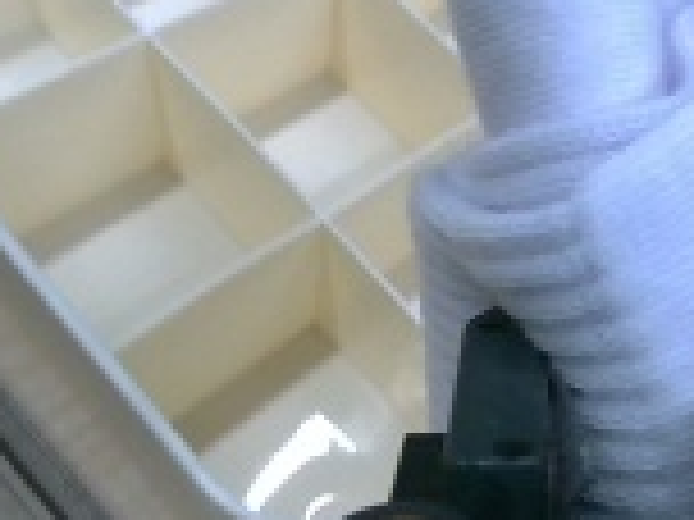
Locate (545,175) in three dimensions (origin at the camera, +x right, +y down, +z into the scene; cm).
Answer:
(1.7, -0.7, 8.2)

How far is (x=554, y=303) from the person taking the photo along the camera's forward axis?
8.5cm

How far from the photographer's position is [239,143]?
23.6cm

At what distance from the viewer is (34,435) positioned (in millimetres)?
243

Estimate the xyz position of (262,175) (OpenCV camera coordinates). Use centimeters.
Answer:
(-1.8, -1.9, 23.7)

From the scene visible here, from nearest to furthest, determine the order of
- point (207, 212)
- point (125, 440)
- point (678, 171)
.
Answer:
1. point (678, 171)
2. point (125, 440)
3. point (207, 212)

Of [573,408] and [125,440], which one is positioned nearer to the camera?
[573,408]

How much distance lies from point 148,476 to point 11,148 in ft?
0.263

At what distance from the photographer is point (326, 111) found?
0.976 ft

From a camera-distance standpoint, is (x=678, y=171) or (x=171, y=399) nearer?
(x=678, y=171)

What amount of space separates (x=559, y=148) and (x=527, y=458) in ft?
0.084

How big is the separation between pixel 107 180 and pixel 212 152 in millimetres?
36

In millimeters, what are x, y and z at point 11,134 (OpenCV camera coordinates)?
(-72, -27, 240)

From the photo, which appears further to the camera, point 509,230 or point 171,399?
point 171,399

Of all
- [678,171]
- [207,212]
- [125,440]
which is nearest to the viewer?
[678,171]

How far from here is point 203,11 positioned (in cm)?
25.0

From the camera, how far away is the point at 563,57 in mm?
79

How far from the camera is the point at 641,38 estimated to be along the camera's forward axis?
0.262ft

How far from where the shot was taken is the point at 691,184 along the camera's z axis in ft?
0.261

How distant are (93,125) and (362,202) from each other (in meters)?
0.071

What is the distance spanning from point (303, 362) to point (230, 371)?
0.019 metres

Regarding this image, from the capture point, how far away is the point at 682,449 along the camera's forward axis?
0.085 metres

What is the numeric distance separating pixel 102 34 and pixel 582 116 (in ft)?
0.682
